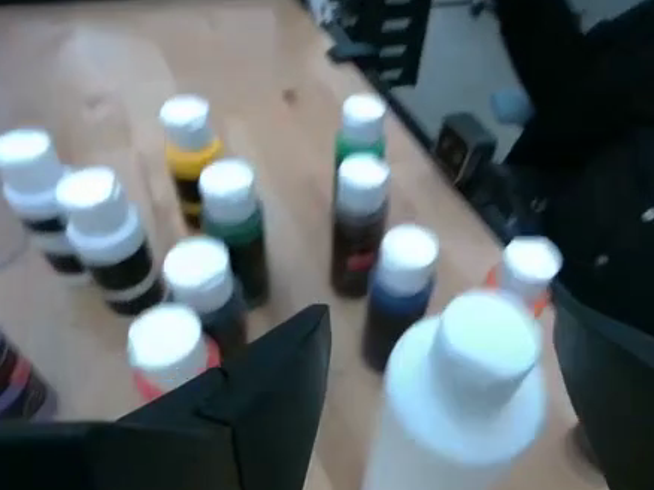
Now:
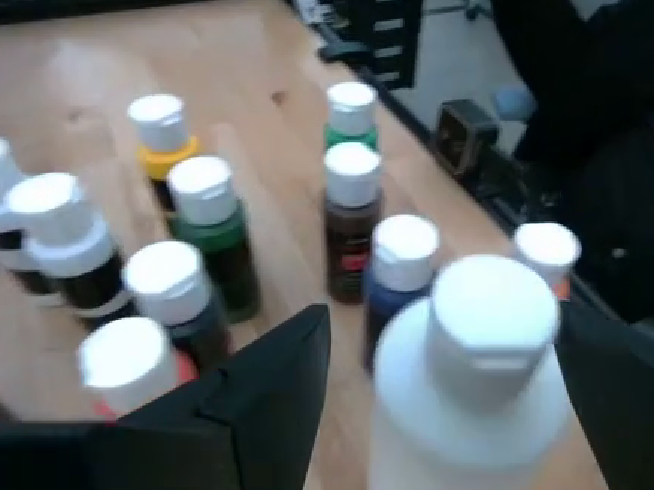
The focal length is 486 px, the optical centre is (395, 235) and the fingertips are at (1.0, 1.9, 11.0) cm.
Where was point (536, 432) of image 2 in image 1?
[515, 437]
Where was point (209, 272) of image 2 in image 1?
[232, 266]
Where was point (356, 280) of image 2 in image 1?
[358, 279]
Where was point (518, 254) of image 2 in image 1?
[507, 268]
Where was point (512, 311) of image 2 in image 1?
[502, 339]
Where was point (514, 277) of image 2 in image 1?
[502, 313]
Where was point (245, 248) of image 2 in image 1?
[260, 243]
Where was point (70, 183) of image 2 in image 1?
[111, 179]
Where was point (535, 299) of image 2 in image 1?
[519, 332]
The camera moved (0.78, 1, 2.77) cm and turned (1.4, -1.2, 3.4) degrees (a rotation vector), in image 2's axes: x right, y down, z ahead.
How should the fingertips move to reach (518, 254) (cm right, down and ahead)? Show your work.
In image 1: (507, 268)
Lens distortion: small
Corrected for the turn = (507, 268) rotated by (-1.4, 1.2, -3.4) degrees = (520, 273)
Shift in y = 273 - 254 = 19 px
Pixels from centre = 273 - 235 = 38 px
Depth = (focal length × move down - pixels from centre × move ahead) / shift = (486 × 1 - 38 × 2.77) / 19 = (486 - 105.26) / 19 = 380.74 / 19 = 20.0 cm
Right of the camera = (x - centre x) × depth / focal length = (518 - 395) × 20.0 / 486 = 5.1 cm
Down from the camera = (y - centre y) × depth / focal length = (254 - 235) × 20.0 / 486 = 0.8 cm
Offset = (right, down, depth) - fingertips = (5.1, 0.8, 20.0) - (1.0, 1.9, 11.0) = (4.1, -1.1, 9.0) cm
Between the fingers? no
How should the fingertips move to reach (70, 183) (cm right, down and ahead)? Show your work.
In image 1: (111, 179)
Lens distortion: small
Corrected for the turn = (111, 179) rotated by (-1.4, 1.2, -3.4) degrees = (123, 208)
Shift in x = 123 - 70 = 53 px
Pixels from centre = 123 - 395 = -272 px
Depth = (focal length × move right - pixels from centre × move ahead) / shift = (486 × 0.78 - (-272) × 2.77) / 53 = (379.08 - (-753.44)) / 53 = 1132.52 / 53 = 21.4 cm
Right of the camera ≈ -14.5 cm
Down from the camera ≈ -2.3 cm
Offset = (right, down, depth) - fingertips = (-14.5, -2.3, 21.4) - (1.0, 1.9, 11.0) = (-15.5, -4.2, 10.4) cm
Between the fingers? no
